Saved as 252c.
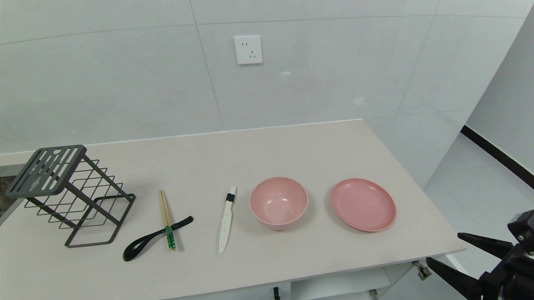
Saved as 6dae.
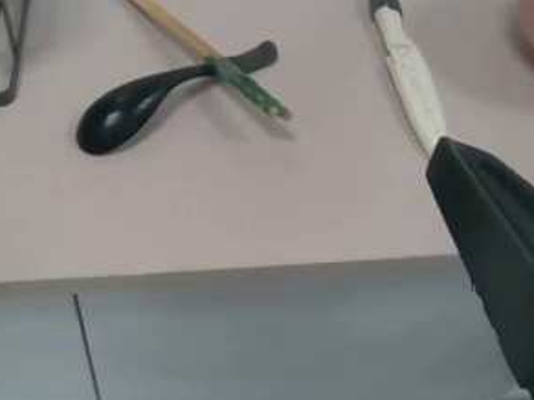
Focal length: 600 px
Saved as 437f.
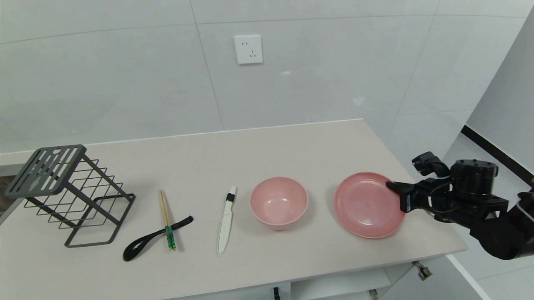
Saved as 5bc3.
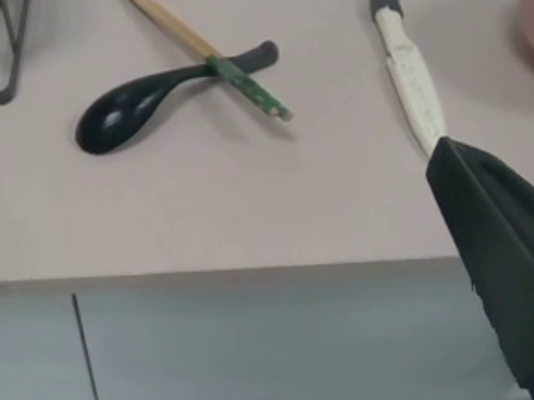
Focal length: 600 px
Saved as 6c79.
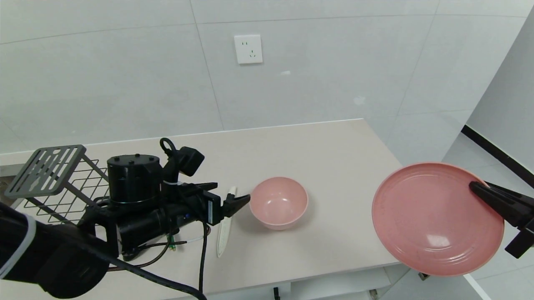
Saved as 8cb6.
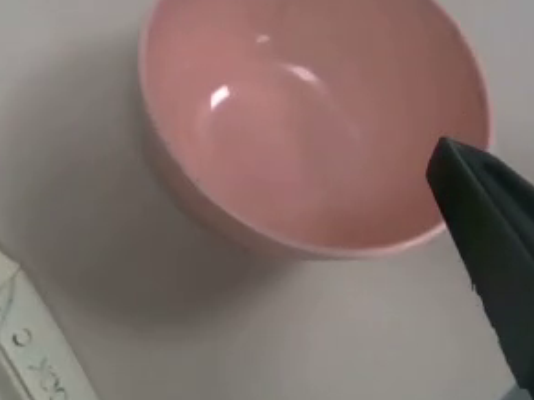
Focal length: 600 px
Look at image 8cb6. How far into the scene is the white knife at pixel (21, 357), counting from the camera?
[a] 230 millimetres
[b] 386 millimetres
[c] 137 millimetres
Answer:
[a] 230 millimetres
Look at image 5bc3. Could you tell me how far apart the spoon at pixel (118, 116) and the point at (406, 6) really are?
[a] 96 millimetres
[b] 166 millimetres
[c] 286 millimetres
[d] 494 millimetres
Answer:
[c] 286 millimetres
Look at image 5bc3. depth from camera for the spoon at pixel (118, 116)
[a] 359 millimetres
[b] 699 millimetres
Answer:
[a] 359 millimetres
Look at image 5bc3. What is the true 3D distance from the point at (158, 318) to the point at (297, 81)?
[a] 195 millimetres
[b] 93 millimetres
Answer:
[a] 195 millimetres
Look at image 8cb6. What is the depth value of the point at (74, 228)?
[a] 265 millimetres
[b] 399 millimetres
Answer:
[a] 265 millimetres
